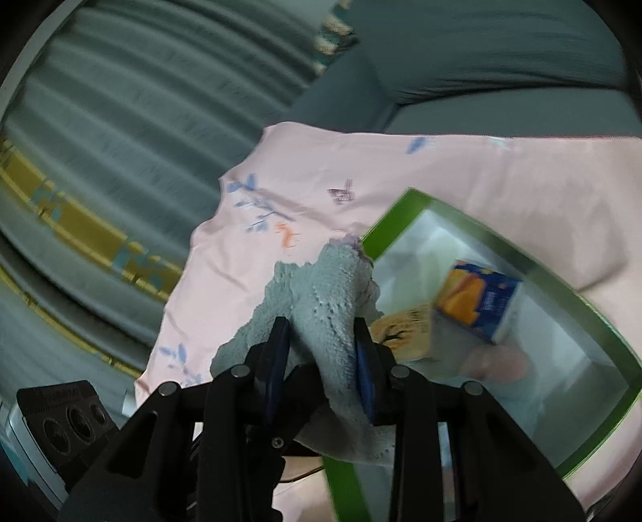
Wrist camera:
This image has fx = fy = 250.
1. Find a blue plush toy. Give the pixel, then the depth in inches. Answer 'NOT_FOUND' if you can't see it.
NOT_FOUND
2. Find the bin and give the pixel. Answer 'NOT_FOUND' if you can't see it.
405,209
